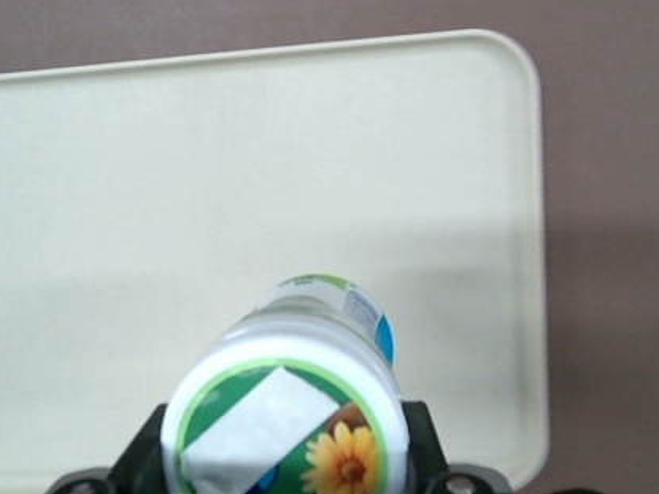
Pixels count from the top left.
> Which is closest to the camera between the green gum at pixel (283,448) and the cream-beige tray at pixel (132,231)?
The green gum is nearer the lens.
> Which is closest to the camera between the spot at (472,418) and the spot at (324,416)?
The spot at (324,416) is nearer the lens.
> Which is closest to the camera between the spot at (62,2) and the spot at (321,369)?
The spot at (321,369) is nearer the lens.
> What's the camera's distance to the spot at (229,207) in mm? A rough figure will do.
Estimated at 354 millimetres.
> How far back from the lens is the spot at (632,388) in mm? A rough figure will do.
The depth is 361 millimetres.
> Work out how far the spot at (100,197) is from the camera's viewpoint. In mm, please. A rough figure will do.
About 359 millimetres from the camera.
